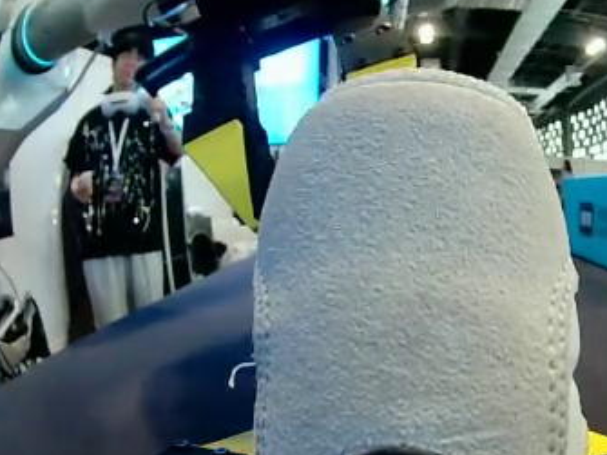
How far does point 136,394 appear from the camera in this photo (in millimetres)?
225

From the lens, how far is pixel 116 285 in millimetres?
1408

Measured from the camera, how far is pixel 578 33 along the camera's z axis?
4.798 meters

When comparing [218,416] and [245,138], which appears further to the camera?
[218,416]

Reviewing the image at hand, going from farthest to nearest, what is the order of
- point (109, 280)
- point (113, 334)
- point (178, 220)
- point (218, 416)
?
1. point (178, 220)
2. point (109, 280)
3. point (113, 334)
4. point (218, 416)

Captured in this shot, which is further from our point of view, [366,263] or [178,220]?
[178,220]

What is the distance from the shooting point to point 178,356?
288 millimetres

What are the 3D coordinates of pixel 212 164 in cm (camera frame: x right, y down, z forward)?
(-2.8, -1.9, 11.3)

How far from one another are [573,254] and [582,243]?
0.045 meters

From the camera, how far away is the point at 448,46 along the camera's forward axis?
20.447 feet

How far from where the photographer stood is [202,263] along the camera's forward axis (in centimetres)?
342.8

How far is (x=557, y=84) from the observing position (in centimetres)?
579.0

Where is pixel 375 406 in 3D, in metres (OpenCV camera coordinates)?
(0.010, 0.026, 0.050)

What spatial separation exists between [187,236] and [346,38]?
10.210ft

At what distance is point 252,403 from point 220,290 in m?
0.327

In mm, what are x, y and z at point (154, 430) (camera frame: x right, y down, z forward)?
(-90, 103, 179)

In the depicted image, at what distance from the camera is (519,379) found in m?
0.046

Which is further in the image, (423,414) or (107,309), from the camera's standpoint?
(107,309)

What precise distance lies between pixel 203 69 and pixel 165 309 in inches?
14.80

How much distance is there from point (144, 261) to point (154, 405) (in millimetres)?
1422

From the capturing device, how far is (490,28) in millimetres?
5568

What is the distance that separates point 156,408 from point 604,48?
7.728 m

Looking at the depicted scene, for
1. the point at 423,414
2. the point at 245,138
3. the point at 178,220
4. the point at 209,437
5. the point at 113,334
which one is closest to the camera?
the point at 423,414
